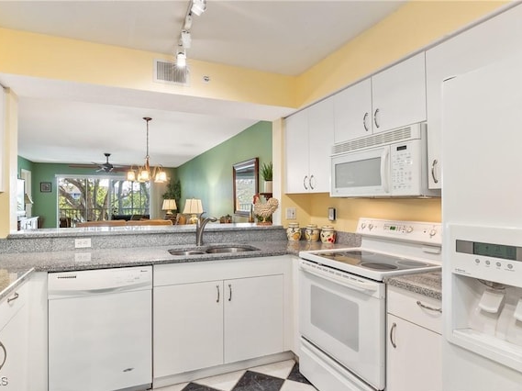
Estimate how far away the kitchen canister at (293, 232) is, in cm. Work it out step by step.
Edge pixels: (293, 222), (293, 241)
Real size ~ 17.5 cm
Apparent size = 241 - 222 = 19 px
Focal length ~ 310 px
Depth = focal length * real size / apparent size = 310 * 17.5 / 19 = 285.5 cm
